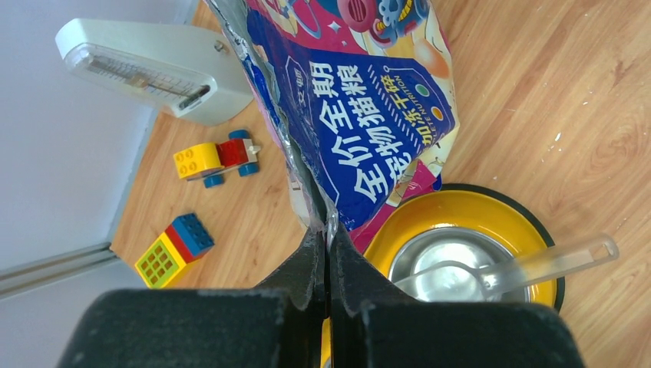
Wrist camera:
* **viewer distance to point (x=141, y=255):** 22.8 inches.
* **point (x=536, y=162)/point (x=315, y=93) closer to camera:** Point (x=315, y=93).
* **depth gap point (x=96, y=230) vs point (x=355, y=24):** 15.8 inches.
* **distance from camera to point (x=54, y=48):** 15.3 inches.
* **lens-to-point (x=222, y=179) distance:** 19.3 inches.
